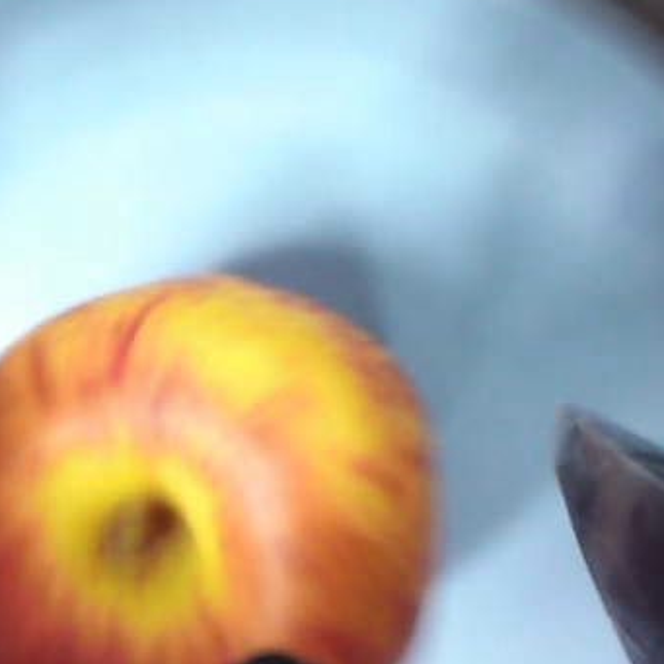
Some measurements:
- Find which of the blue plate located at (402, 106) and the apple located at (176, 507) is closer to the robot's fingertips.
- The apple, it's closer.
